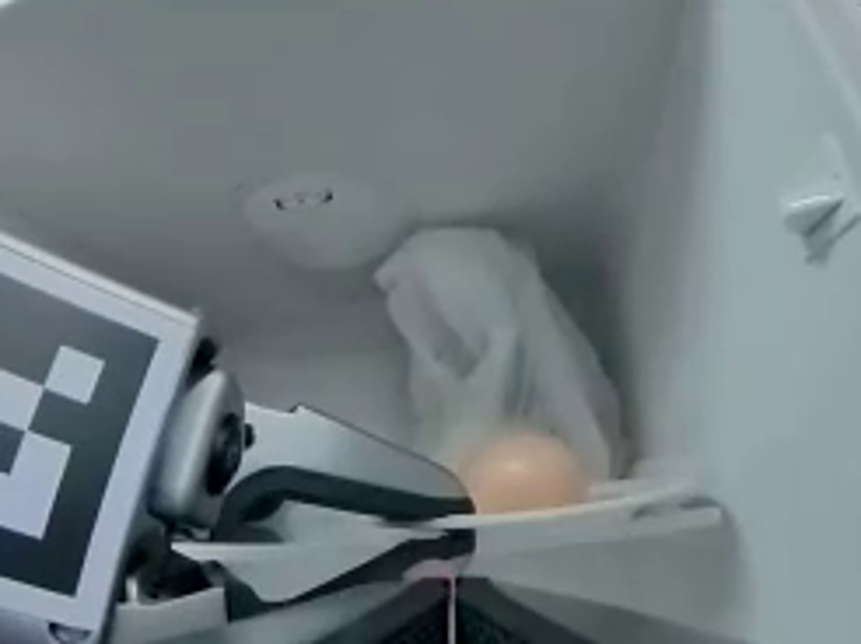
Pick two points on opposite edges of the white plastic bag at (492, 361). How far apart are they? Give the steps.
True span ~ 12.4 cm
Opposite edges: (412, 381), (582, 339)
Apparent span = sqrt((582 - 412)**2 + (381 - 339)**2) = 175 px
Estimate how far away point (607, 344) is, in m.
0.39
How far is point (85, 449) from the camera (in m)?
0.07
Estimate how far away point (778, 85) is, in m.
0.15
